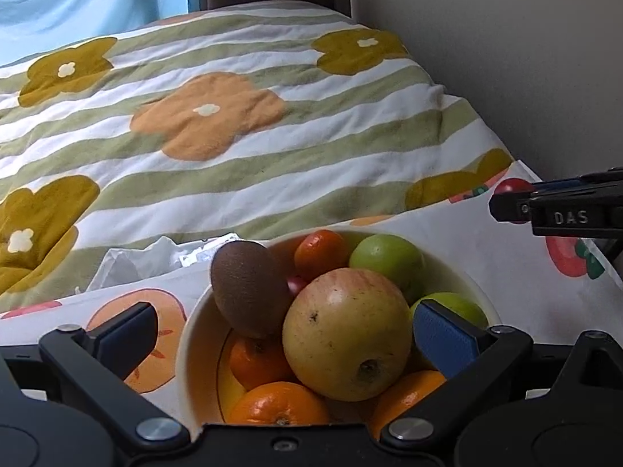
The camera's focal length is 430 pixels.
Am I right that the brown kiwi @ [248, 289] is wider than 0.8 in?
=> Yep
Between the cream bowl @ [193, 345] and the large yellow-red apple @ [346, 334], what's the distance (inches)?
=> 3.8 in
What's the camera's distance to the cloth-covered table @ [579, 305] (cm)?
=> 27.1 cm
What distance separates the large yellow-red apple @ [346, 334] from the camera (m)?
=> 0.200 m
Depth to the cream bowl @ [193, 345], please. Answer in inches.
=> 9.6 in
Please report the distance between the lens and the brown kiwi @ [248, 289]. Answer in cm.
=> 24.1 cm
